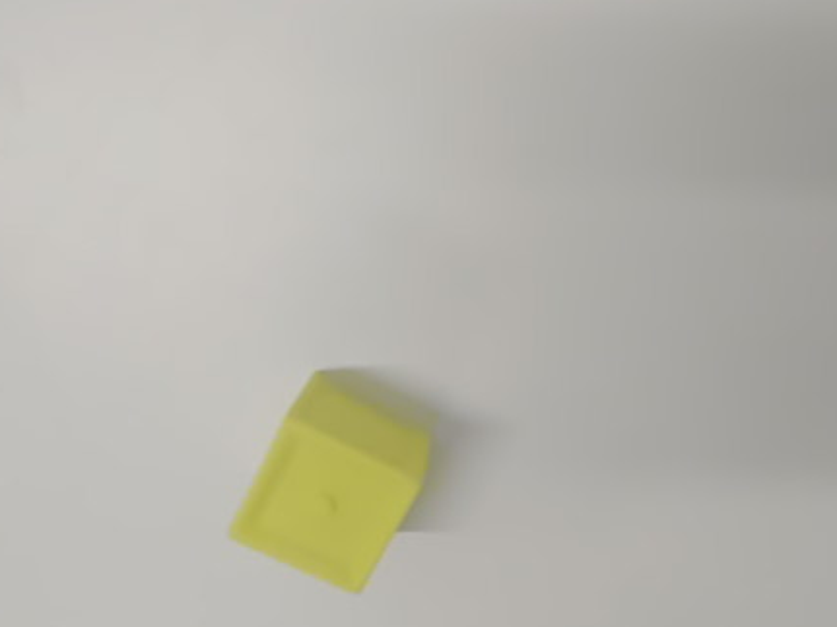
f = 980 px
gripper opening for the small yellow cube ... 53 mm
